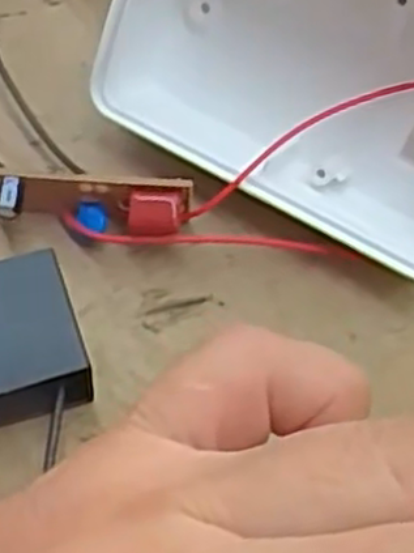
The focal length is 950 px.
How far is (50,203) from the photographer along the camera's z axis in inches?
8.28

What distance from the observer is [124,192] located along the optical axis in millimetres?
206

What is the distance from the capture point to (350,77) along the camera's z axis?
21.1 centimetres

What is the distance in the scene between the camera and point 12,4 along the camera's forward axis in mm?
249

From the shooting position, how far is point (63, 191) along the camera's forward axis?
20.7cm

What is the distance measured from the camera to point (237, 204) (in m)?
0.210

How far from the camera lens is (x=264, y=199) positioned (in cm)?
20.9

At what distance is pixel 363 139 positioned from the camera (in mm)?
219

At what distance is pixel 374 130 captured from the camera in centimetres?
21.8
